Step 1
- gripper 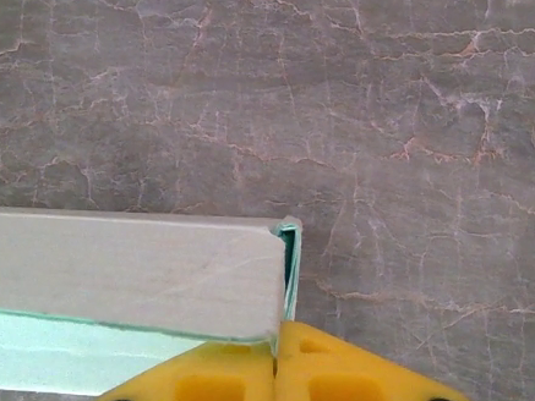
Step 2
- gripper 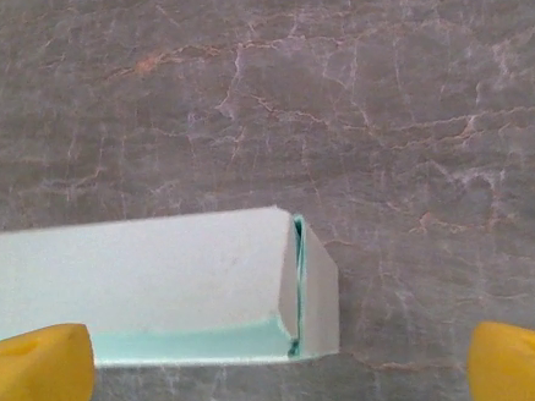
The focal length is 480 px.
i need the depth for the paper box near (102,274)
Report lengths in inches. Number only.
5.7

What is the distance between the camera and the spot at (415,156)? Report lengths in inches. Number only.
9.6

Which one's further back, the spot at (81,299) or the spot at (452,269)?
spot at (452,269)

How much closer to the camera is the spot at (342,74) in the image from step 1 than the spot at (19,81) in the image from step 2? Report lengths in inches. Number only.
4.3

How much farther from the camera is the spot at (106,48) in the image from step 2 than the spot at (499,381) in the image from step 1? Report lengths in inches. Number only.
4.2

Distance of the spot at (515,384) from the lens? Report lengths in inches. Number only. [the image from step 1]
8.1

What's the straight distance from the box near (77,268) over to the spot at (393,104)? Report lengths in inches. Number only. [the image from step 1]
6.4

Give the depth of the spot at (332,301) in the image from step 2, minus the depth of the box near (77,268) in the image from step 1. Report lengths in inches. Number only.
5.0

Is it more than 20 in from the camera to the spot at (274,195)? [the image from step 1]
nope

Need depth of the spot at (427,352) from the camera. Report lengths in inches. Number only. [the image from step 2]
8.6

